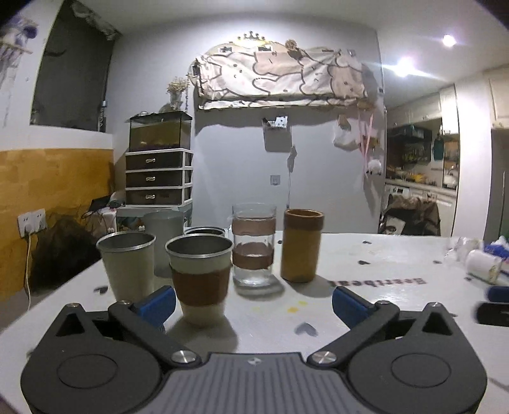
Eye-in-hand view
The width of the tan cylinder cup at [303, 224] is 6 centimetres.
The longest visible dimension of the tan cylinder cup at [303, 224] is 13 centimetres.
